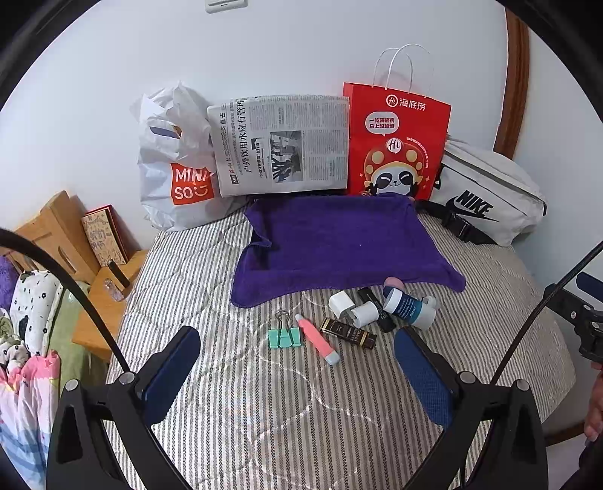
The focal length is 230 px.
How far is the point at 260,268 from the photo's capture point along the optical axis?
0.36 meters

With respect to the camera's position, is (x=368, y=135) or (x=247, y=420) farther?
(x=368, y=135)

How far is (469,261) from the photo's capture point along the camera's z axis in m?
0.39

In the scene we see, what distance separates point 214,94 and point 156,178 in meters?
0.23

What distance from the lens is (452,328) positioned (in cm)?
29.3

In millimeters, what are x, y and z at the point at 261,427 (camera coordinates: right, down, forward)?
(-41, 196, 220)

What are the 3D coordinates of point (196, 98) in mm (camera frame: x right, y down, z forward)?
(-230, -373, 398)

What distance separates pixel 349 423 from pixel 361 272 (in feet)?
0.70

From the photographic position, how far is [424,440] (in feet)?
0.61

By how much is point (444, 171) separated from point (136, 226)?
0.91 m

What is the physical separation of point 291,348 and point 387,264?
8.60 inches

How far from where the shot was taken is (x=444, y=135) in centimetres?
37.6

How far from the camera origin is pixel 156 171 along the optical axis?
372 millimetres

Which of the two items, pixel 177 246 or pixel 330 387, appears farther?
pixel 177 246

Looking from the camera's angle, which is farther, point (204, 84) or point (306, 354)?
point (204, 84)

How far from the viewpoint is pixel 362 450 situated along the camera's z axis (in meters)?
0.19

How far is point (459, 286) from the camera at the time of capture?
333 millimetres
